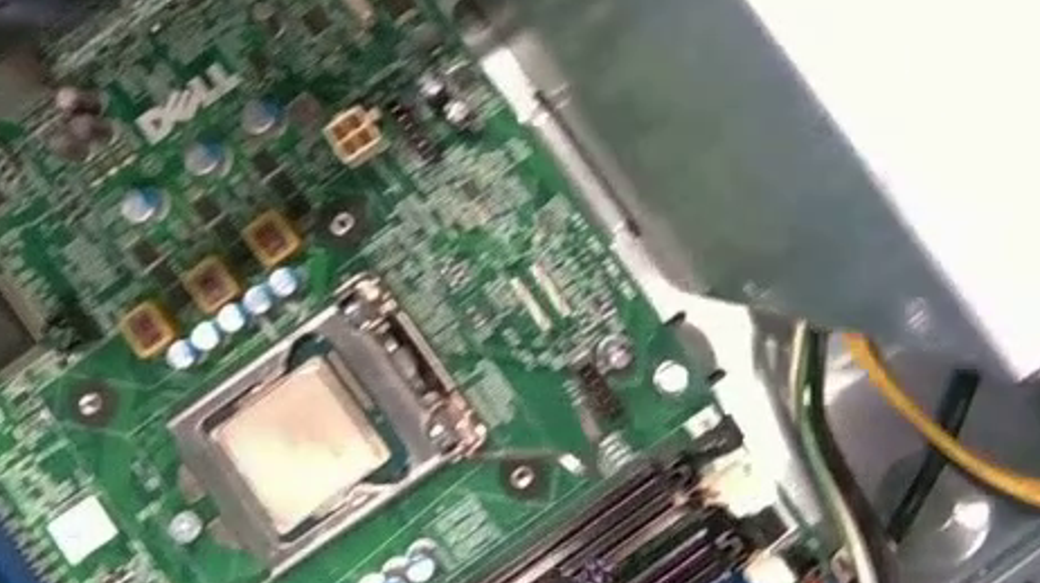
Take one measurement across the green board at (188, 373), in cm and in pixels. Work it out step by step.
Real size ≈ 15.8 cm
Opposite edges: (2, 515), (519, 123)
Size in pixels = sqrt((519 - 2)^2 + (515 - 123)^2) = 649 px
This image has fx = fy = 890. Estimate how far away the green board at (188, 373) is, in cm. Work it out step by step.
Distance from the camera = focal length * real size / size in pixels = 890 * 15.8 / 649 = 21.7 cm
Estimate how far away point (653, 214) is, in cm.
19.0
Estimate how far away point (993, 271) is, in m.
0.08
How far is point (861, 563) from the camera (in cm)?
21.0
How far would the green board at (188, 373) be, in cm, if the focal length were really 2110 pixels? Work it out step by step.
Distance from the camera = focal length * real size / size in pixels = 2110 * 15.8 / 649 = 51.4 cm
